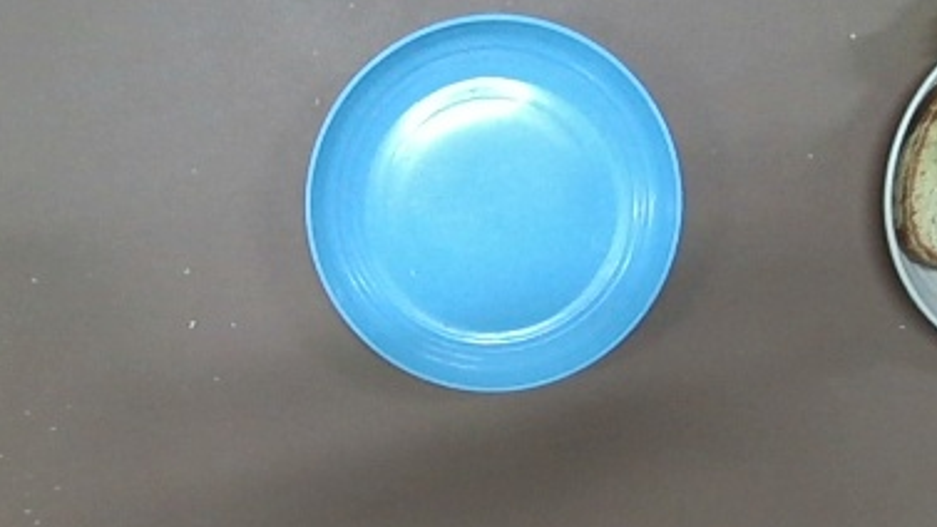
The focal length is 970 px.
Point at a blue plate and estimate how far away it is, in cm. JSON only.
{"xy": [493, 172], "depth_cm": 52.1}
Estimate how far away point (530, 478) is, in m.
0.560
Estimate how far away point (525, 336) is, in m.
0.534
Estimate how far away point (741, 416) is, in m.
0.554
